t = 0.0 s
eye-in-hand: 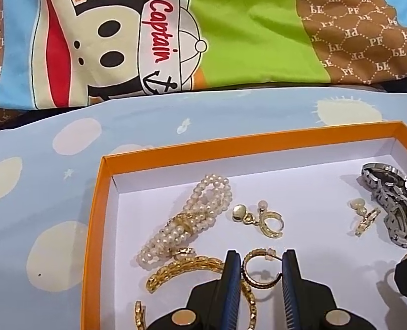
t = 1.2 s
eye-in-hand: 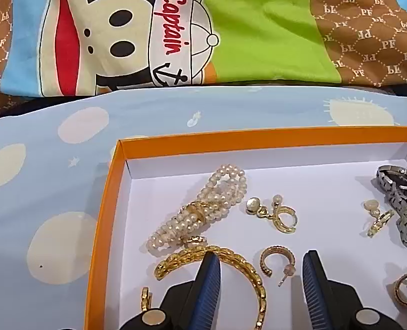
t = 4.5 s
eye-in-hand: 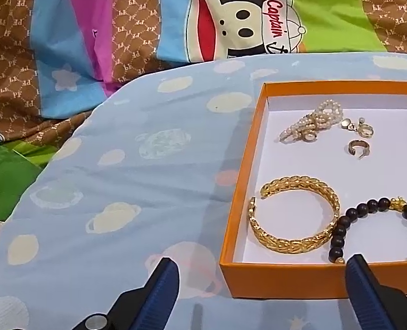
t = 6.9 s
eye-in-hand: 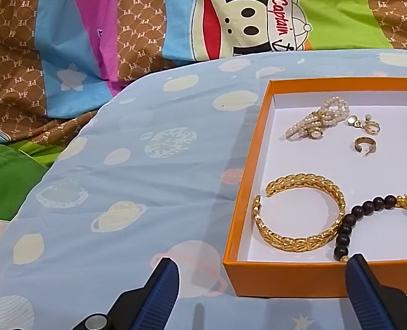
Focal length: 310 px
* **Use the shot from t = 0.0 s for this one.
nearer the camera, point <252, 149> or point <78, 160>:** Point <252, 149>.
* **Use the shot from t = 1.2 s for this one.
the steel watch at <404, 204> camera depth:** 153 millimetres.
